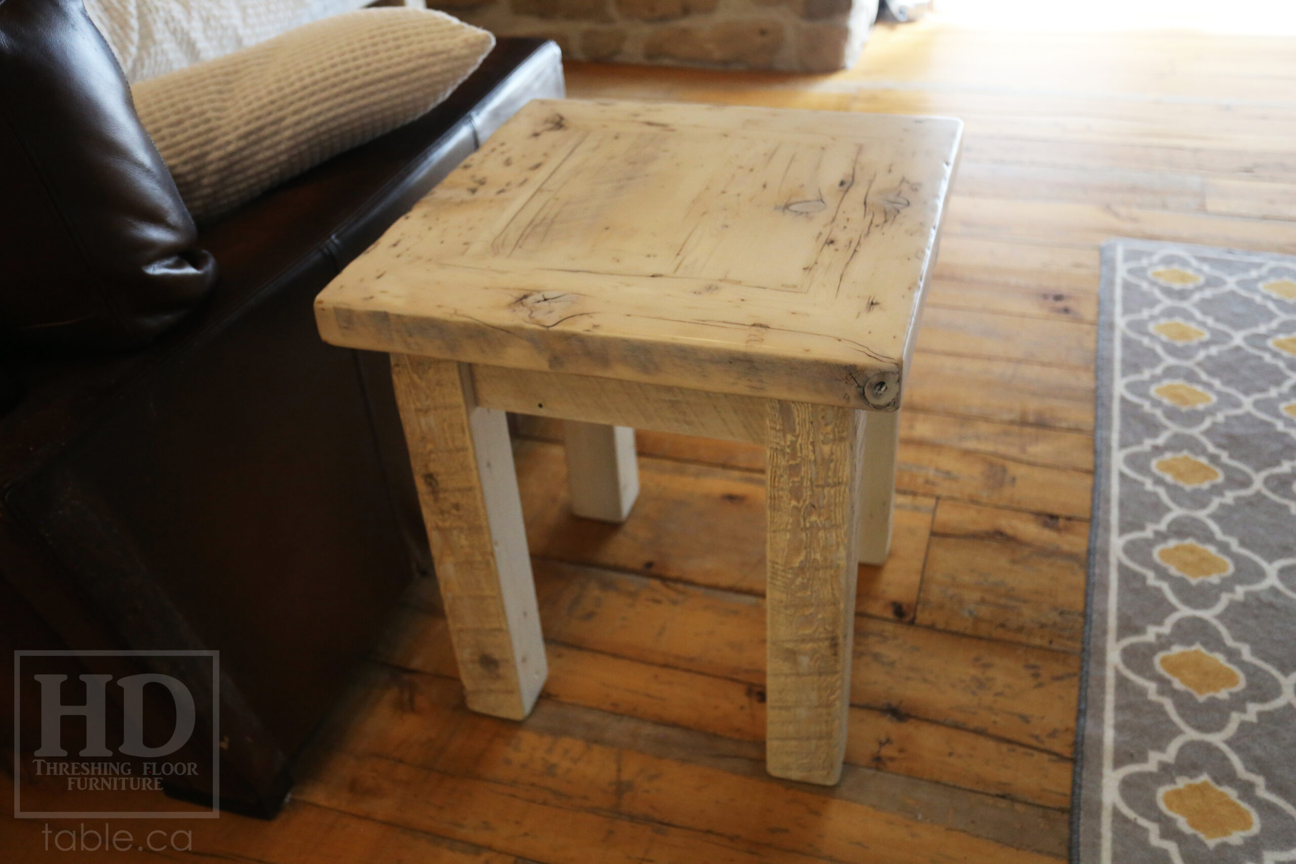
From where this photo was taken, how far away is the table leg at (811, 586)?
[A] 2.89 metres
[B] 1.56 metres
B
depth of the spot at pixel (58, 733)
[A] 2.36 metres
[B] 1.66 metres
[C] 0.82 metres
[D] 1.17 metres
B
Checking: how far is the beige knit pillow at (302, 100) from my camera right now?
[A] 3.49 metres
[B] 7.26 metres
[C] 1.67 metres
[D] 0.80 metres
C
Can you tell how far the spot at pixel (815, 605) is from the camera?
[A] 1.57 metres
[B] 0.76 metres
A
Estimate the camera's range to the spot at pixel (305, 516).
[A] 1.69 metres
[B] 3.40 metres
A
